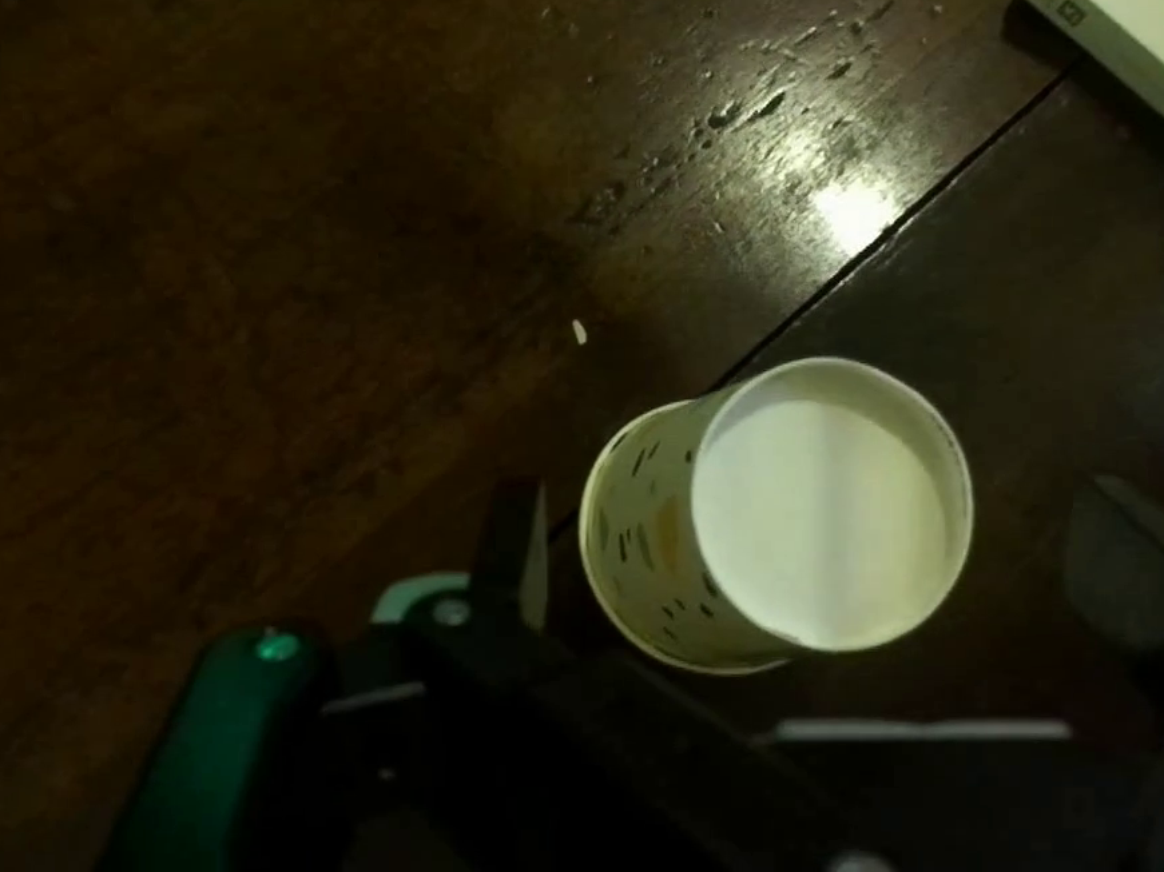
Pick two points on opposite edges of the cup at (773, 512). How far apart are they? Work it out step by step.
Physical span ≈ 5.5 cm
Endpoints: (731, 386), (820, 652)
Apparent span = √((820 - 731)² + (652 - 386)²) = 280 px
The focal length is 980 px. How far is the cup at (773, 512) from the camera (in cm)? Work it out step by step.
Depth = focal length × physical span / apparent span = 980 × 5.5 / 280 = 19.2 cm
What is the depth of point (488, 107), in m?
0.344
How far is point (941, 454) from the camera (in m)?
0.202
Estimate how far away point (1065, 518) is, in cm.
32.1
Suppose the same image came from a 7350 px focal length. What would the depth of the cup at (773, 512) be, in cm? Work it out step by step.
Depth = focal length × physical span / apparent span = 7350 × 5.5 / 280 = 144.4 cm
